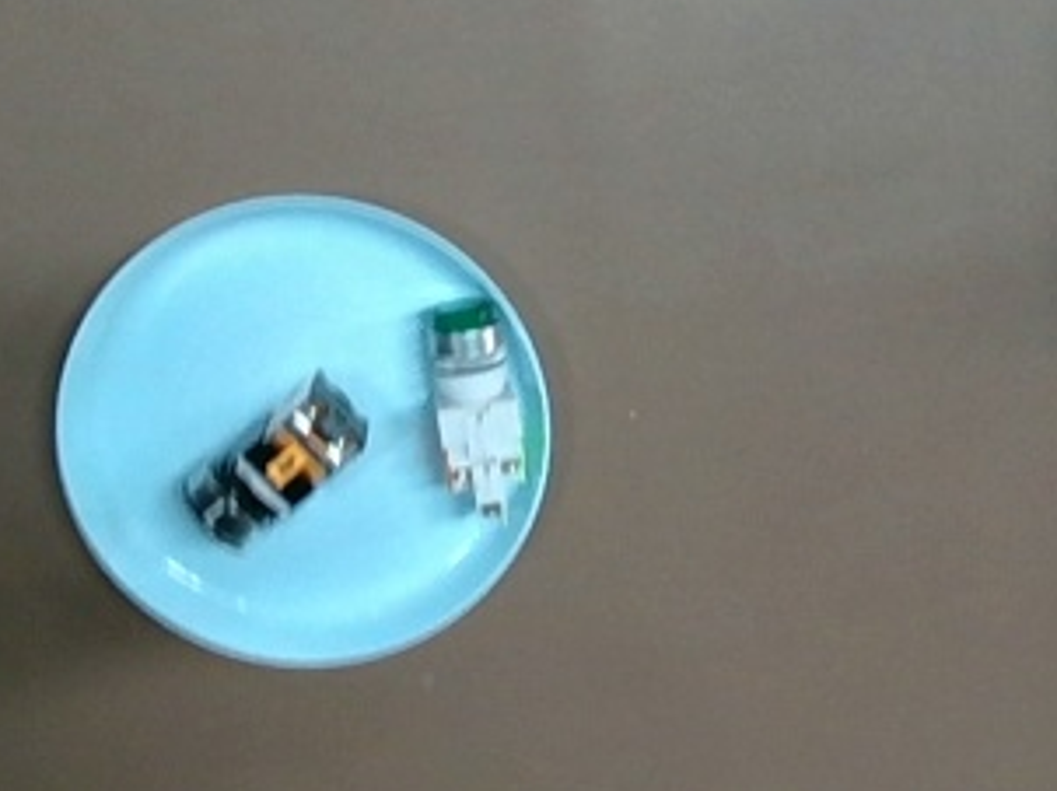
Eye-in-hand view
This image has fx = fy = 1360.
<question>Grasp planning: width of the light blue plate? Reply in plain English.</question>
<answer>The real width of the light blue plate is roughly 18.5 centimeters.</answer>
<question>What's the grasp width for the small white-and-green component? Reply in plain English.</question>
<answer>For the small white-and-green component, the width is 3.1 centimeters.</answer>
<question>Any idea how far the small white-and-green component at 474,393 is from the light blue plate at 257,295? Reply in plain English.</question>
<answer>Taking depth into account, the small white-and-green component at 474,393 and the light blue plate at 257,295 are 9.0 centimeters apart.</answer>
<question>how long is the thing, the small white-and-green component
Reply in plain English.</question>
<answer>The actual length of the small white-and-green component is close to 8.1 centimeters.</answer>
